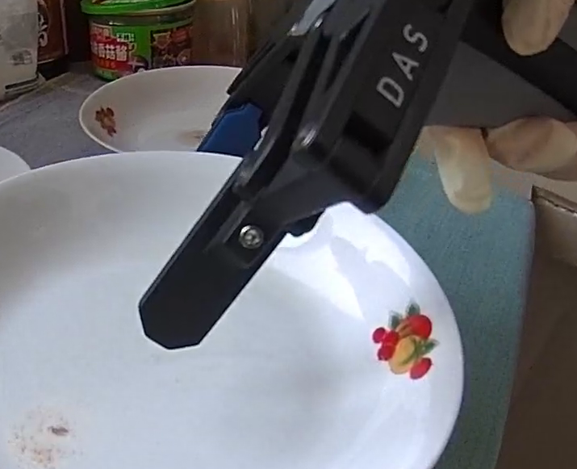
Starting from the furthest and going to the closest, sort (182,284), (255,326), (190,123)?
(190,123)
(255,326)
(182,284)

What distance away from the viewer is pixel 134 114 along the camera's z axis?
434 mm

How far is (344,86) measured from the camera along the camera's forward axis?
0.111 metres

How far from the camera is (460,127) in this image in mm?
202

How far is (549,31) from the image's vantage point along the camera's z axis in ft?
0.565

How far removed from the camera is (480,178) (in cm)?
20.2

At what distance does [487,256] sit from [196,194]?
207 millimetres

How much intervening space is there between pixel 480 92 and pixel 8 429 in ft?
0.592

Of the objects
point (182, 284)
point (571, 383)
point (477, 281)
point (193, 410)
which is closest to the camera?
point (182, 284)

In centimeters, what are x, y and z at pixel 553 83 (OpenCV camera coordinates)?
(9.5, -5.6, 19.4)

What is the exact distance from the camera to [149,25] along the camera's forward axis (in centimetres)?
50.0

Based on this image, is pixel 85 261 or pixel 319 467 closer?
pixel 319 467

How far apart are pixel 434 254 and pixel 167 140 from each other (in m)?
0.207

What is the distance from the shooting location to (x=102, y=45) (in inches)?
20.15

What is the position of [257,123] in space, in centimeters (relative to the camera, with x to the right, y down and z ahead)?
(-1.1, -4.4, 24.0)

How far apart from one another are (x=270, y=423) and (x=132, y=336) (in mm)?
53

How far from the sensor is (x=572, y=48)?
0.624 ft

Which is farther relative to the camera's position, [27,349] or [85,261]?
[85,261]

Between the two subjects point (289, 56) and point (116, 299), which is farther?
point (289, 56)

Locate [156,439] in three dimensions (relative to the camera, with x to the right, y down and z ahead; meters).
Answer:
(-0.035, 0.055, 0.152)

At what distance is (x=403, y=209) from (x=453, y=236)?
0.038 m

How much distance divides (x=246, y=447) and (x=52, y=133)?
1.136ft

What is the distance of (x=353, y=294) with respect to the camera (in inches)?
7.61
